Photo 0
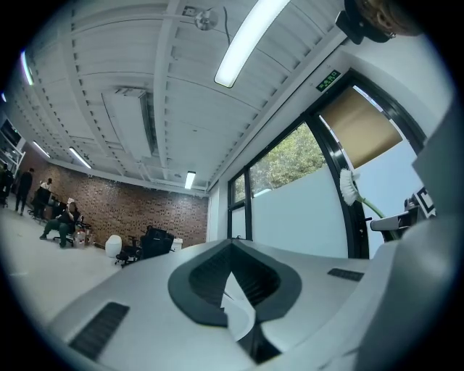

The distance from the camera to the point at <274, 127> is 6.3 feet.
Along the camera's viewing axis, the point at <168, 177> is 13.4 feet out.
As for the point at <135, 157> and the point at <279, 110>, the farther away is the point at <135, 157>.
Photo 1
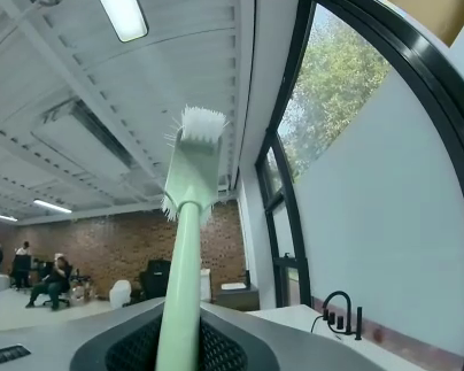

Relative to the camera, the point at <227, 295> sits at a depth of 6.1 feet.
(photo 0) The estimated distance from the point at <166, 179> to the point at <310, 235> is 15.6 feet.
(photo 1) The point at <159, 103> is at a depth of 7.3 feet.
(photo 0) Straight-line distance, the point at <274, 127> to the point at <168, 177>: 13.5 feet.
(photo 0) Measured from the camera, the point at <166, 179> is 13.3 feet away.
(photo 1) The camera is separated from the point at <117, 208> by 16.0 feet.
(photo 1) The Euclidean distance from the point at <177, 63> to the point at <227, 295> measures 9.2 feet.
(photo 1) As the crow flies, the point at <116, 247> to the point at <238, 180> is 13.9 feet.
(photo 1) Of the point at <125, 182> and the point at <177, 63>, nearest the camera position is the point at <177, 63>.
